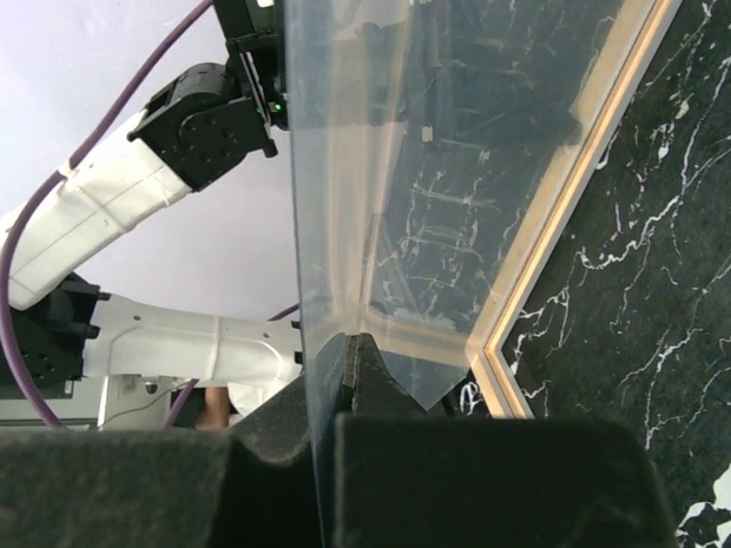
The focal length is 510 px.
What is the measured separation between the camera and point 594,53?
0.974 feet

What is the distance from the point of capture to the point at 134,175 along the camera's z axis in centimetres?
35.2

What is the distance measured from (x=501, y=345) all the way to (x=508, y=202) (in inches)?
4.96

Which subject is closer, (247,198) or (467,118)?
(467,118)

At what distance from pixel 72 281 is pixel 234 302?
401 mm

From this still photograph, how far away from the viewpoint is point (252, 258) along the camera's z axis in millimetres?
814

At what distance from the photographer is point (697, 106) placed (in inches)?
9.96

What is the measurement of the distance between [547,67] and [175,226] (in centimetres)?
60.2

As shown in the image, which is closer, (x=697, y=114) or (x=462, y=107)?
(x=697, y=114)

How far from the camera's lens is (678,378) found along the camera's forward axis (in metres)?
0.252

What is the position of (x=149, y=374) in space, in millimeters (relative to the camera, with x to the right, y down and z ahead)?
(-204, 94, 482)

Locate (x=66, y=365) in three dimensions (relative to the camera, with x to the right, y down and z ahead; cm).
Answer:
(-25.4, 7.8, 43.5)

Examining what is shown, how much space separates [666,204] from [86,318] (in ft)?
1.483

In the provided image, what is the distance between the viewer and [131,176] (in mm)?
352

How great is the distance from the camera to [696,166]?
0.251 metres

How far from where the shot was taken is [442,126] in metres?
0.329

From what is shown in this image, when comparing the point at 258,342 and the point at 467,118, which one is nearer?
the point at 467,118

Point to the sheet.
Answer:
(404,171)
